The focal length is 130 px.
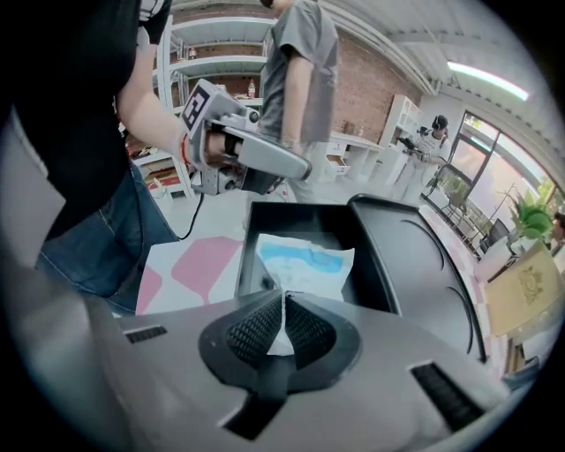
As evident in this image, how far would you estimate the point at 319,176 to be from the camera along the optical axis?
2046 millimetres

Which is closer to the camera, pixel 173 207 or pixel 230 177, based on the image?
pixel 230 177

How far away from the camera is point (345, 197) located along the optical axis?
195.3 cm

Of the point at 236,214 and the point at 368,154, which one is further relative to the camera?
the point at 368,154

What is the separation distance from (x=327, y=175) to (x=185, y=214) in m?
2.118

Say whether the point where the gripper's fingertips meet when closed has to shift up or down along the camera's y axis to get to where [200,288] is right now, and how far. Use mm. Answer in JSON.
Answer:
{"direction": "down", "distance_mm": 29}

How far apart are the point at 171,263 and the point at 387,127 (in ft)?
12.759

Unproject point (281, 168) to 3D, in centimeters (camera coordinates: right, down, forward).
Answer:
(-0.2, -6.0, 14.2)

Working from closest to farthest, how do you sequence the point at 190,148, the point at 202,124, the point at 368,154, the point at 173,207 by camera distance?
the point at 202,124
the point at 190,148
the point at 173,207
the point at 368,154

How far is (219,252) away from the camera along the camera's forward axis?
177 millimetres

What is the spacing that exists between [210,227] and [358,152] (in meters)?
2.583

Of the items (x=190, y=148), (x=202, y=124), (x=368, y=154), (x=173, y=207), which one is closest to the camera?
(x=202, y=124)

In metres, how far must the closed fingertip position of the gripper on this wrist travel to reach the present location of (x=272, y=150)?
0.133

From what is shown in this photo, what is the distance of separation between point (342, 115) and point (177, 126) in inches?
109.19

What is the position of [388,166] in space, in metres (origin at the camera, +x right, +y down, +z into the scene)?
(2.401, -1.260, 2.409)

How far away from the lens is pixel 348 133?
210.6 centimetres

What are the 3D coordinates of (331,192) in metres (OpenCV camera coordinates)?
(0.763, -0.456, 1.985)

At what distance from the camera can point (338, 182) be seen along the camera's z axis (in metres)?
2.231

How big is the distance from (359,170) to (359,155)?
0.893 ft

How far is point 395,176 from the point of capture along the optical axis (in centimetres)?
251.5

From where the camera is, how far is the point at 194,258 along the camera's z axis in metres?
0.164

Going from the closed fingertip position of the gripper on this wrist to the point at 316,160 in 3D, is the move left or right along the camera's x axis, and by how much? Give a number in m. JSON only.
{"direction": "right", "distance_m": 0.545}

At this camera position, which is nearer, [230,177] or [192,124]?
[192,124]

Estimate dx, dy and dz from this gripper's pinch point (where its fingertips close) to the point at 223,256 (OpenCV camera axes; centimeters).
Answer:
(-7.5, -0.5, 6.7)

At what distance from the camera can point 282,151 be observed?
0.436ft

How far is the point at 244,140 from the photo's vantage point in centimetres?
13.2

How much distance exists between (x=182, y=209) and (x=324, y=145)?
6.962ft
